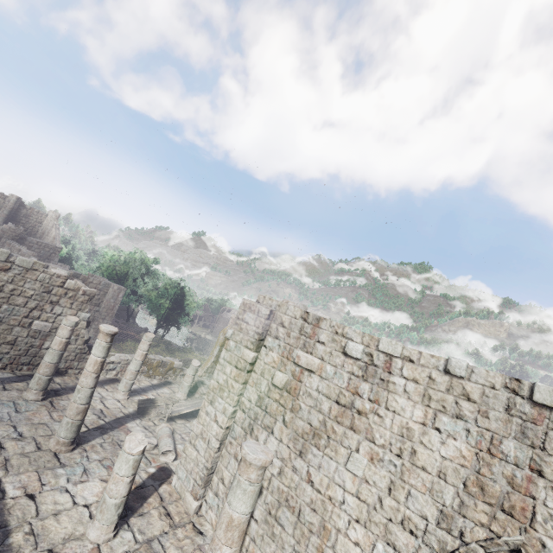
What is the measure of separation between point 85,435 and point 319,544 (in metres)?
8.58

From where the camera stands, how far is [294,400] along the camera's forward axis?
7.89 m

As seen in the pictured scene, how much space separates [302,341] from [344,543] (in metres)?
4.60

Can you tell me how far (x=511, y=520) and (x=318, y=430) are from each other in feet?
12.8

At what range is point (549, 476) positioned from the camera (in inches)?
193

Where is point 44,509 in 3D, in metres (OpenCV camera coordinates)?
(-5.60, 5.62, 6.68)

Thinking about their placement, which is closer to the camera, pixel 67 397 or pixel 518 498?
pixel 518 498

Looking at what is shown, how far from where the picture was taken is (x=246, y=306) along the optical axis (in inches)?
372

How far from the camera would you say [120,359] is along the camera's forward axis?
15.9m

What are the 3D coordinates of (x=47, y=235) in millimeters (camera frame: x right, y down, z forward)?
(-34328, -6165, 41531)

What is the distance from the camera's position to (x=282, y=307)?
9.09 metres

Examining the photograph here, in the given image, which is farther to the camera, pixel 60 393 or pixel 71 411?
pixel 60 393

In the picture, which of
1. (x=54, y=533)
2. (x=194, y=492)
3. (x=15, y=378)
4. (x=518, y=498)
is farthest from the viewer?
(x=15, y=378)

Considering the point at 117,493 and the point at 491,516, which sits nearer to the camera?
the point at 491,516

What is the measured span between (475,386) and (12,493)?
36.4 feet

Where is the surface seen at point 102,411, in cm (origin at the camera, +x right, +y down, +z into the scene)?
(-746, 580, 1185)

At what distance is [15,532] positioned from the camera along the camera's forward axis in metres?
5.94

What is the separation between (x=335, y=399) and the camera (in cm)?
731

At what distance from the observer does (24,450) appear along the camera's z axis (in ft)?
26.8

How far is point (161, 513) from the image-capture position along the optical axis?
25.7 feet

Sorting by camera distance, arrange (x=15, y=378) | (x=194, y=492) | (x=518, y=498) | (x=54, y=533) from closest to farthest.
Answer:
(x=518, y=498) → (x=54, y=533) → (x=194, y=492) → (x=15, y=378)

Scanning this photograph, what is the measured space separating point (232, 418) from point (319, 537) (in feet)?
12.0

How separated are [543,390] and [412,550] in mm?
4075
